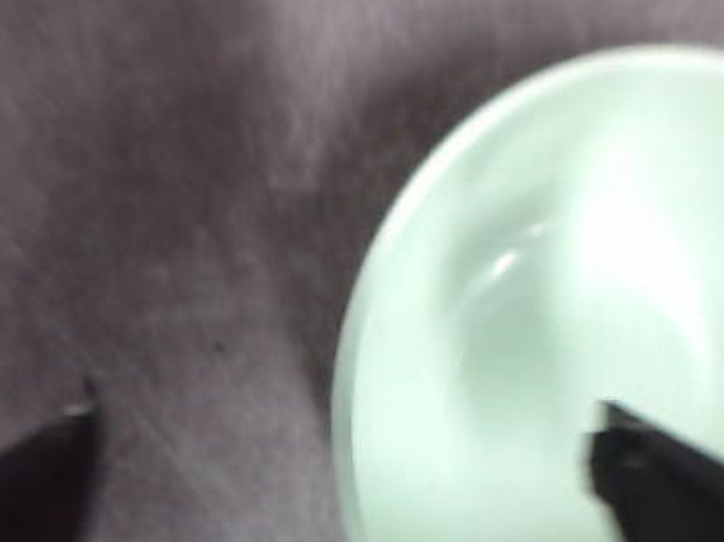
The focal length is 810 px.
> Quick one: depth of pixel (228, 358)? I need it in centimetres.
I'd estimate 19.0 cm.
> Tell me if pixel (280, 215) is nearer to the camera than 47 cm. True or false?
true
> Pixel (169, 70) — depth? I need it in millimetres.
That's 195 mm.
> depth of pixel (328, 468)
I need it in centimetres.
Estimated at 19.3 cm.
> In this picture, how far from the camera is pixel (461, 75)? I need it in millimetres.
Roughly 214 mm from the viewpoint.
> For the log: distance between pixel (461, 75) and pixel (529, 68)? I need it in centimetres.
My estimate is 2.0 cm.
